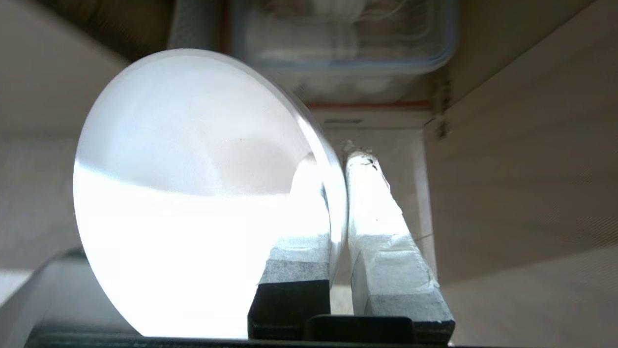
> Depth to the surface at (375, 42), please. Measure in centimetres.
The camera is 45.5 cm from the surface at (375, 42).
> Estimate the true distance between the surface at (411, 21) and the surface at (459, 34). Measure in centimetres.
Around 7.1 cm.
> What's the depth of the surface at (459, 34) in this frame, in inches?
About 17.3 in.
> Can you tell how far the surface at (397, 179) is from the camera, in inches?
It's about 27.9 in away.
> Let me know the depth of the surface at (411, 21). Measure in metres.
I'd say 0.462 m.
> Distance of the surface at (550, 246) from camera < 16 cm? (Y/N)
N
